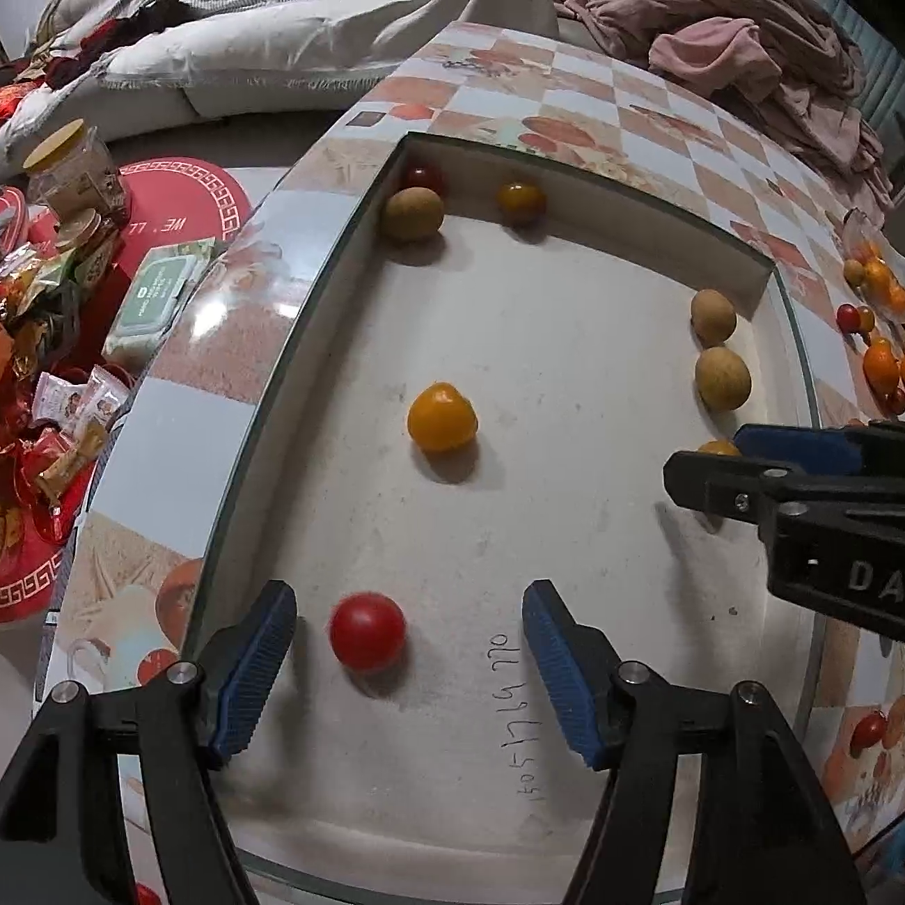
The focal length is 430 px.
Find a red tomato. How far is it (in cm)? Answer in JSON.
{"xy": [365, 624], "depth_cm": 11.0}
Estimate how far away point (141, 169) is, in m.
0.490
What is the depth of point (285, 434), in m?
0.136
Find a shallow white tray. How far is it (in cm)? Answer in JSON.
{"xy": [434, 777], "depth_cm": 11.3}
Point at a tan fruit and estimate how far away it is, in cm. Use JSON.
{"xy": [720, 372], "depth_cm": 13.5}
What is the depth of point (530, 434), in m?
0.147
